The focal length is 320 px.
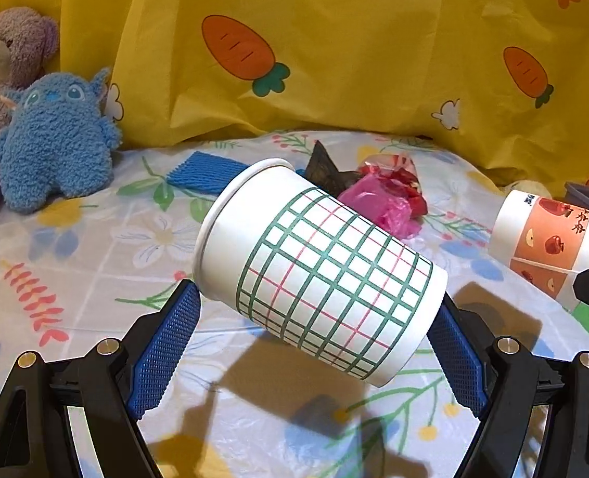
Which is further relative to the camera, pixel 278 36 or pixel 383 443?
pixel 278 36

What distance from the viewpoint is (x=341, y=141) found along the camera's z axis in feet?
1.564

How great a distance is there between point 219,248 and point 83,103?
1.285ft

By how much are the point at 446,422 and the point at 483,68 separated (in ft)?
1.875

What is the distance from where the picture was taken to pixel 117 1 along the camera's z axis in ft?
0.996

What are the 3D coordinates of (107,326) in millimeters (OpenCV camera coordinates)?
(-143, 71, 207)

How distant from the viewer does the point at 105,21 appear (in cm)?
31.7

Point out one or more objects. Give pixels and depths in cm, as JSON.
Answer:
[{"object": "blue plush", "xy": [51, 140], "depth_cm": 28.9}]

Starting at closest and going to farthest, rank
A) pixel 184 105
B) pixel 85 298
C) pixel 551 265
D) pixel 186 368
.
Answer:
pixel 551 265 → pixel 186 368 → pixel 85 298 → pixel 184 105

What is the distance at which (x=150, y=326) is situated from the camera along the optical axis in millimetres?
88

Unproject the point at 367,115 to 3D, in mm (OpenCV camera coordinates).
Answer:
(117, -197, 473)

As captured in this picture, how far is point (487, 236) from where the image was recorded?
0.329m

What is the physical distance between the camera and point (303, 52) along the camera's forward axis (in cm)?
42.1

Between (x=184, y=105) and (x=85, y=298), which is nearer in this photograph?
(x=85, y=298)

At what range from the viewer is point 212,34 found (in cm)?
38.4

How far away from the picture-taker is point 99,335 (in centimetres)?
19.9

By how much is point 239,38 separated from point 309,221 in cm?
43.4

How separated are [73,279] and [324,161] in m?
0.255
